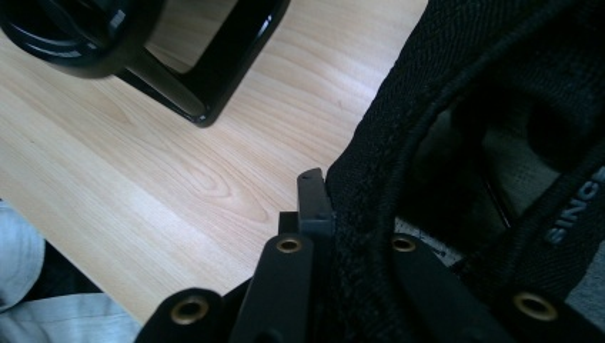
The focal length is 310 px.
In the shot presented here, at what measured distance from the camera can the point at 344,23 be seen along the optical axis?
0.816 feet

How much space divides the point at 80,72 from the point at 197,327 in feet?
0.584

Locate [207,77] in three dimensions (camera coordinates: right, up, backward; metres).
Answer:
(-0.076, 0.076, -0.251)

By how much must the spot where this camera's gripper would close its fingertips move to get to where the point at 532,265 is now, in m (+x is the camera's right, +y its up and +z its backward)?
(0.079, -0.029, -0.004)

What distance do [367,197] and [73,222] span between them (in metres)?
0.280

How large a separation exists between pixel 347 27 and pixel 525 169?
0.535 feet

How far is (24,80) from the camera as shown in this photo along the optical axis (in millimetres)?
307

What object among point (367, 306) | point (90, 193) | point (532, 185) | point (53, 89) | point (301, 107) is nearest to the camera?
point (367, 306)

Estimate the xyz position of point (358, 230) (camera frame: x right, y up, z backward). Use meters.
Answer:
(0.014, -0.014, -0.076)

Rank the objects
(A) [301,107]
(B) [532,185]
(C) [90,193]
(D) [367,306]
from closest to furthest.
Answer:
(D) [367,306]
(B) [532,185]
(A) [301,107]
(C) [90,193]

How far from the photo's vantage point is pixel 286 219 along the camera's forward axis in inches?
3.98

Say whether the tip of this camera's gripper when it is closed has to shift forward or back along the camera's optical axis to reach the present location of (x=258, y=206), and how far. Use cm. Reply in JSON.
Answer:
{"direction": "forward", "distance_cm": 11.8}

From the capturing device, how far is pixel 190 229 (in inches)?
9.36

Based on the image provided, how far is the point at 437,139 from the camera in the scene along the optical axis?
0.214 metres

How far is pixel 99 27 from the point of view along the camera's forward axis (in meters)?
0.148

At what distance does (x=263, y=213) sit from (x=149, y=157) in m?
0.112

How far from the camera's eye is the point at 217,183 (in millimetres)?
241

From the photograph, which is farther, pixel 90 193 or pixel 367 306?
pixel 90 193

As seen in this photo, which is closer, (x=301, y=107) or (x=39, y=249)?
(x=301, y=107)

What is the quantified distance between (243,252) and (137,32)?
0.152 metres

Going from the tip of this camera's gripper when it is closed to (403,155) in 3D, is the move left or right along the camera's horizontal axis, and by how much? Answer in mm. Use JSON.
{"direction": "right", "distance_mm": 17}

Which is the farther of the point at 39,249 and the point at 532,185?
the point at 39,249

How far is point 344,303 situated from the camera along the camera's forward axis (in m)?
0.067

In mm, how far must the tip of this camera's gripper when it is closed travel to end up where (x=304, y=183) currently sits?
11

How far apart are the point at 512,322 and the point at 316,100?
20.5 centimetres

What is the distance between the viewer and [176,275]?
0.763ft

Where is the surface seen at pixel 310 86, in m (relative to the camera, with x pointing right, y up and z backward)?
(0.007, 0.066, -0.243)
